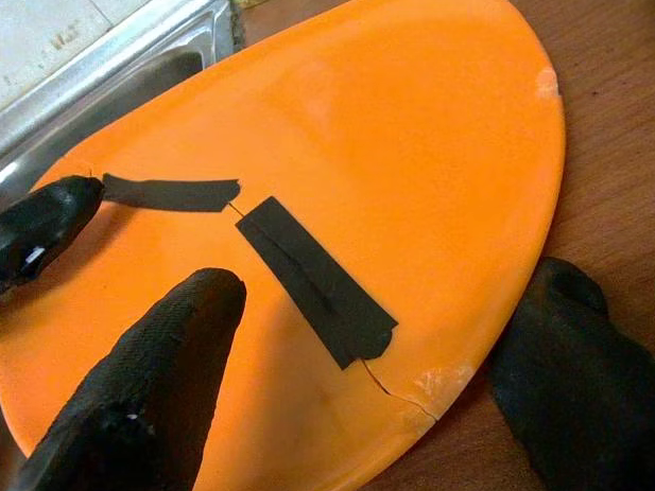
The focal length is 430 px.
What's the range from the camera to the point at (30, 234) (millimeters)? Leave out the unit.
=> 171
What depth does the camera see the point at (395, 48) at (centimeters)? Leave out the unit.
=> 17.4
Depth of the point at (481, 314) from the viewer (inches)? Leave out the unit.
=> 3.6
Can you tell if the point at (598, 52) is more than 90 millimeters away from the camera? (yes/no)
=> Yes.
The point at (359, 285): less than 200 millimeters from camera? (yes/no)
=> Yes.
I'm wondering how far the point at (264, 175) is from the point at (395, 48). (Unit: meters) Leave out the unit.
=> 0.075
